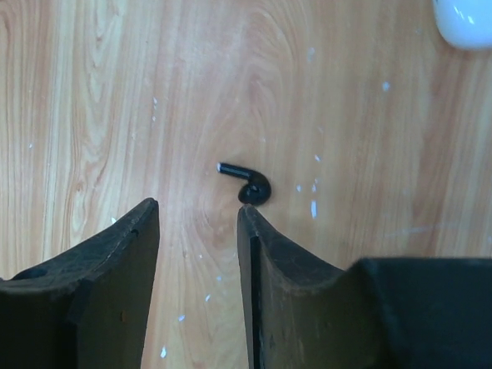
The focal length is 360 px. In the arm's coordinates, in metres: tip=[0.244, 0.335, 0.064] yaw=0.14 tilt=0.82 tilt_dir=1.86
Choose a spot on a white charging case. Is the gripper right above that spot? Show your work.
White charging case: pixel (490, 15)
Spot straight below the gripper: (216, 193)
Gap right in the image ≈ 0.118 m
Gap up in the image ≈ 0.079 m
Image right, in the arm's axes = (cos(yaw), sin(yaw)) = (cos(0.14), sin(0.14)) = (0.990, 0.140)
Image up, in the arm's axes = (-sin(yaw), cos(yaw)) = (-0.140, 0.990)
Move = gap right · image right + gap up · image up = 0.118 · (0.990, 0.140) + 0.079 · (-0.140, 0.990) = (0.106, 0.095) m
Target = tip + move = (0.244, 0.335) + (0.106, 0.095) = (0.350, 0.430) m
Length of the move = √(0.106² + 0.095²) = 0.142 m
Lined up (within 0.02 m)? 0.142 ≥ 0.02, so no
